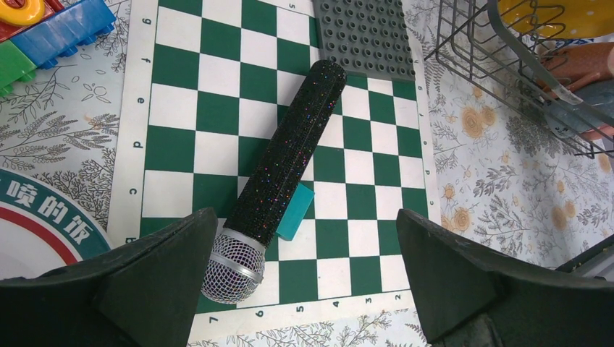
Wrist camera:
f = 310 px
Q: How far would my fingertips travel in a straight line to get to the plate seen at (x=52, y=235) in cm? A rough figure will do. Leave out the unit.
A: 16
Q: Give the along-axis distance from the fingertip plane to the chessboard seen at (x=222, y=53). (in cm) A rough figure will do. Leave out the unit.
A: 19
Q: Lateral offset, tool tip to the chessboard in cm? A rough figure will do. Leave out the unit. Count right as positive.
A: -8
